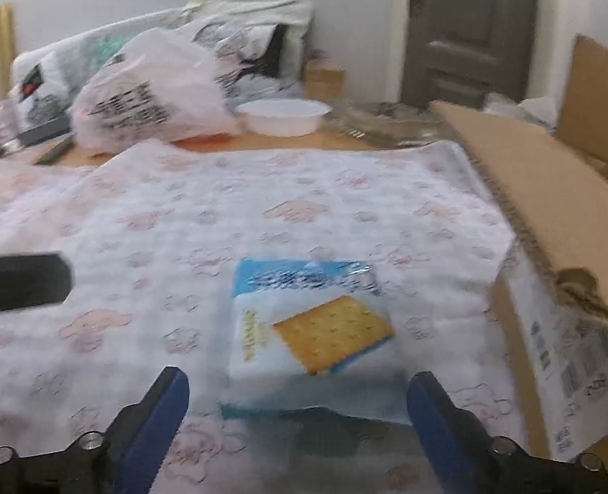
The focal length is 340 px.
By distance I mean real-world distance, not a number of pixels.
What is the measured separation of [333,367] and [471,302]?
0.136 m

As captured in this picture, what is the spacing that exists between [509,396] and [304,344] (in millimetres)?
119

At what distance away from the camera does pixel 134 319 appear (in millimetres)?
181

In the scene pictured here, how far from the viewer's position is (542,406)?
116mm

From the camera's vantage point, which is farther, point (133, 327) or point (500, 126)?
point (133, 327)

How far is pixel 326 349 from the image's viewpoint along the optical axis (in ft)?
0.397

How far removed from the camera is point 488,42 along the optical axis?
1587mm

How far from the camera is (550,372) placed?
0.118 meters

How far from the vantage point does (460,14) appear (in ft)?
4.947

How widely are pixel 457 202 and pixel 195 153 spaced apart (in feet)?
1.026

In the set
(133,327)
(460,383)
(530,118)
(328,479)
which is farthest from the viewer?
(530,118)

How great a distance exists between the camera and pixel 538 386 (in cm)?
12.4

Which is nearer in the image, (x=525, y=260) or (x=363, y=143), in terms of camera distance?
(x=525, y=260)

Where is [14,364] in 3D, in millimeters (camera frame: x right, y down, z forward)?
(-175, 65, 140)

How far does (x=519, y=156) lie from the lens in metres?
0.095

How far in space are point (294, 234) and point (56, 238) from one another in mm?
218

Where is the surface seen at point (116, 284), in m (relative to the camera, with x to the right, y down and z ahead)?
(-0.127, 0.023, 0.206)

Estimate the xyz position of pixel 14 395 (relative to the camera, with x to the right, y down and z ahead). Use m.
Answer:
(-0.161, 0.076, 0.124)

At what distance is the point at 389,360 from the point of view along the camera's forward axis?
0.119 m

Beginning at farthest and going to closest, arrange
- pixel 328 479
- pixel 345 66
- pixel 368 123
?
1. pixel 345 66
2. pixel 368 123
3. pixel 328 479

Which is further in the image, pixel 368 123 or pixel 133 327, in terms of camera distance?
pixel 368 123

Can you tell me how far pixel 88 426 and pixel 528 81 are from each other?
8.145 feet

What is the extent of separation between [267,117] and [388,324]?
40.4 cm
